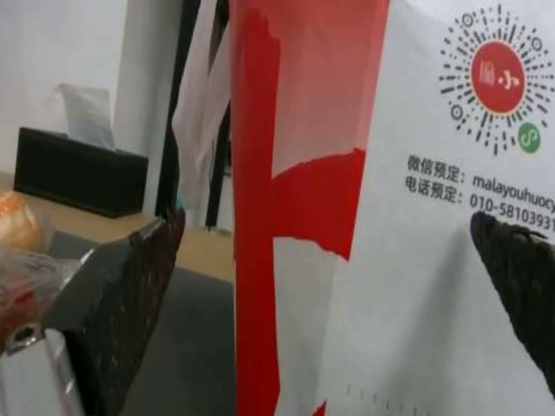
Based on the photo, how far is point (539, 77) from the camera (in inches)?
5.03

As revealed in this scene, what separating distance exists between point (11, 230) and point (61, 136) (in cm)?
35.8

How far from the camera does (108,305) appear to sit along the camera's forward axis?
3.17 inches

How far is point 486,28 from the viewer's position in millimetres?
130

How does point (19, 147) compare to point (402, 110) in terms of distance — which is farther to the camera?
point (19, 147)

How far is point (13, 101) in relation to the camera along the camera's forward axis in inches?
31.20

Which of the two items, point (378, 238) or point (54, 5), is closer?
point (378, 238)

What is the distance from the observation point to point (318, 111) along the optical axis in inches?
5.67

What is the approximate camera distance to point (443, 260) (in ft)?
0.401

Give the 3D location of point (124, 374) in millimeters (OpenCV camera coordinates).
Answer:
(-37, 31, 85)

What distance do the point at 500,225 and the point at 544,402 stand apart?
0.189 ft

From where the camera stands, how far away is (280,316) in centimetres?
14.2

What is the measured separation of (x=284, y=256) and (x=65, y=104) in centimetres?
69.2

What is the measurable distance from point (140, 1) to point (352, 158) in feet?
2.769

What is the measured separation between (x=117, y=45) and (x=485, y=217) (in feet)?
2.691

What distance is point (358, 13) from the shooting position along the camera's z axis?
13.9 centimetres

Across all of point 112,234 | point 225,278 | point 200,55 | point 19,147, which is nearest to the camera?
point 200,55

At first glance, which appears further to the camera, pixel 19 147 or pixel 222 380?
pixel 19 147

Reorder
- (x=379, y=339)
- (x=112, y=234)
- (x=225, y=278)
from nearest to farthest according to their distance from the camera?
(x=379, y=339)
(x=225, y=278)
(x=112, y=234)

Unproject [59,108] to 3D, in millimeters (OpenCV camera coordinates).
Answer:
(-481, -166, 783)

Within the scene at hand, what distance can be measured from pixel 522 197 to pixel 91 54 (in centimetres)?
85.3

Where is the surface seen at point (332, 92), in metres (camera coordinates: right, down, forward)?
(0.023, -0.036, 0.141)

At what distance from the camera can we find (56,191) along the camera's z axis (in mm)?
698
